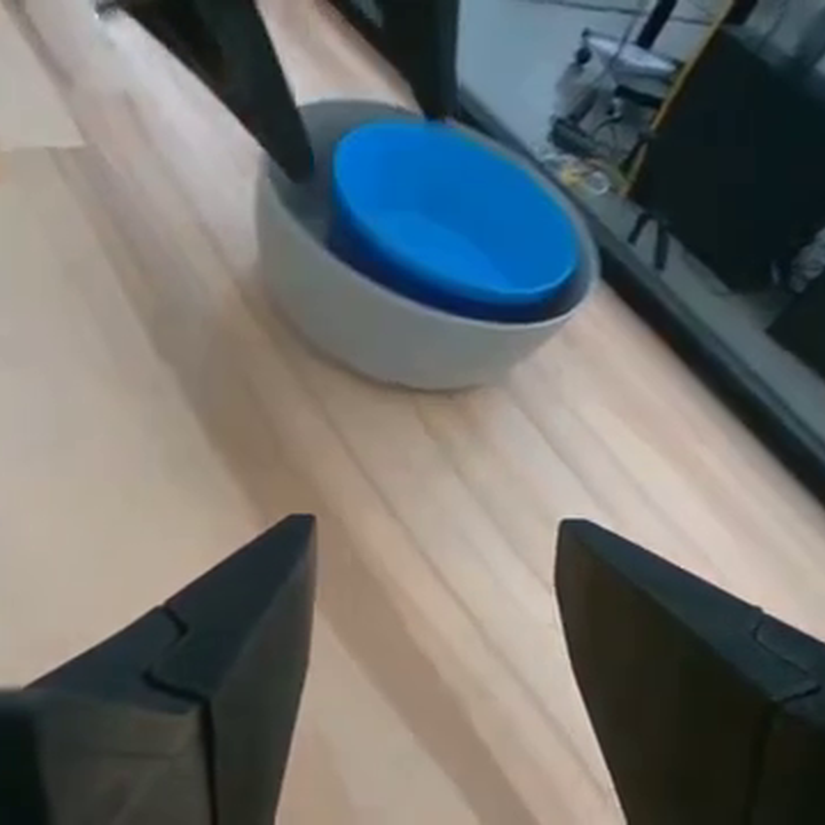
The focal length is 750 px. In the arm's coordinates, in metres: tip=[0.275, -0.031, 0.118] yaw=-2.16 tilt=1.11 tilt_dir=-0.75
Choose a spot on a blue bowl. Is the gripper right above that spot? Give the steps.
Blue bowl: at (452, 211)
Where the gripper would land: (264, 800)
Gap right in the image ≈ 0.061 m
Gap up in the image ≈ 0.273 m
Image right, in the arm's axes = (cos(yaw), sin(yaw)) = (cos(-2.16), sin(-2.16)) = (-0.556, -0.831)
Image up, in the arm's axes = (-sin(yaw), cos(yaw)) = (0.831, -0.556)
Move = gap right × image right + gap up × image up = 0.061 × (-0.556, -0.831) + 0.273 × (0.831, -0.556) = (0.193, -0.202) m
New position = tip + move = (0.275, -0.031) + (0.193, -0.202) = (0.468, -0.233) m
Length of the move = √(0.193² + (-0.202)²) = 0.279 m
Lined up (within 0.02 m)? 0.279 ≥ 0.02, so no
